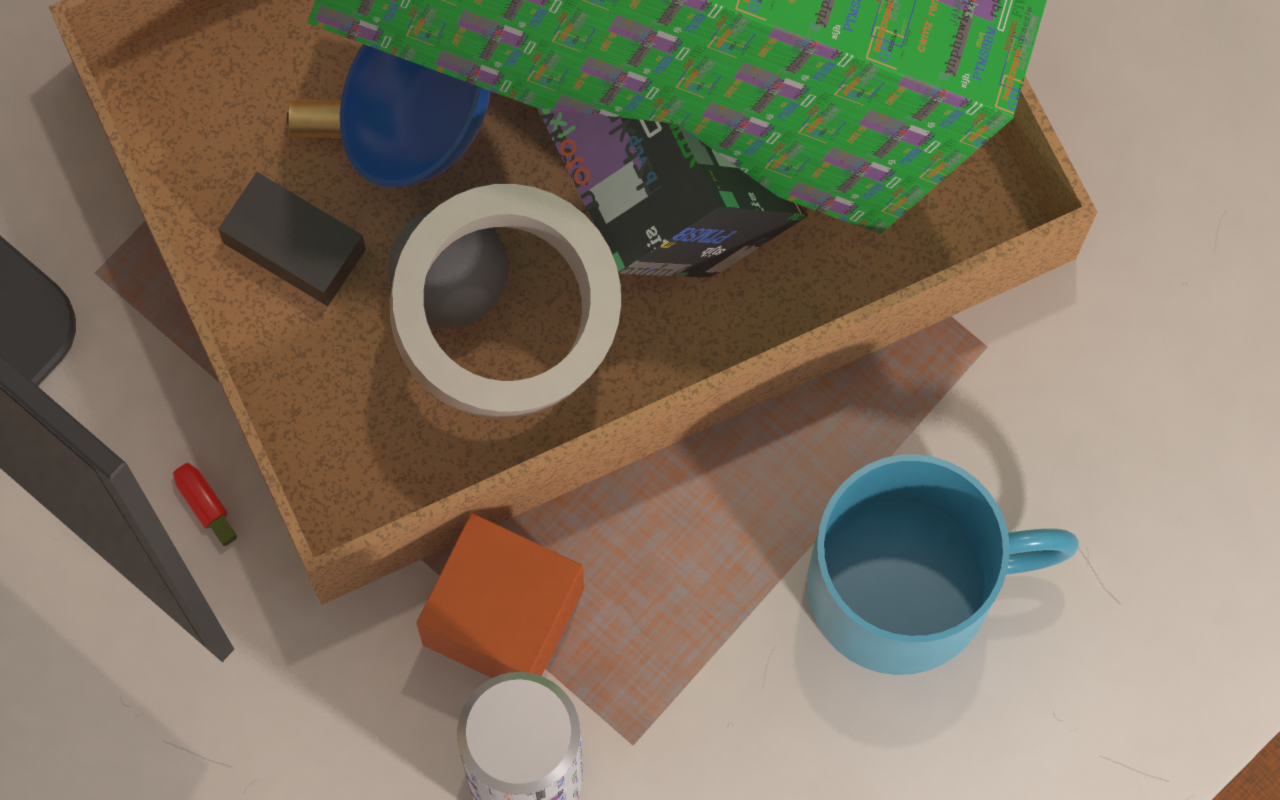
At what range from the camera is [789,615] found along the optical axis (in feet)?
5.312

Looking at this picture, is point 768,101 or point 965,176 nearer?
point 768,101

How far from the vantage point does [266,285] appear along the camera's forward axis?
1.654m

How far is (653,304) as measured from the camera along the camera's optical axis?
1.654 metres

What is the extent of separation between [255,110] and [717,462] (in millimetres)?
285

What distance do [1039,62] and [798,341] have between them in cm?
21.9

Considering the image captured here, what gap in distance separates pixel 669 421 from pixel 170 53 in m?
0.316

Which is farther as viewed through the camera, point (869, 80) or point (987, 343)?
point (987, 343)

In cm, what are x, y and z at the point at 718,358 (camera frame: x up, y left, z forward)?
(2.0, -3.8, 164.7)

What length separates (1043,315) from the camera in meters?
1.657

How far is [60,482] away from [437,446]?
320 millimetres

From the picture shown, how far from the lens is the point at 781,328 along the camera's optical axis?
1.651 m

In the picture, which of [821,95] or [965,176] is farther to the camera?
[965,176]

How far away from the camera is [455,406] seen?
5.199 ft

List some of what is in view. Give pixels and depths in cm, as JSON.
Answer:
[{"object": "mug", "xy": [916, 563], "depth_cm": 162.1}, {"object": "bowl", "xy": [406, 118], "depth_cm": 165.2}]

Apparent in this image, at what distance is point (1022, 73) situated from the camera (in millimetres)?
1441

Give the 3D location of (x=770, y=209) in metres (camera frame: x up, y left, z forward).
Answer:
(0.089, -0.061, 1.598)

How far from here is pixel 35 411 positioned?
1183 millimetres
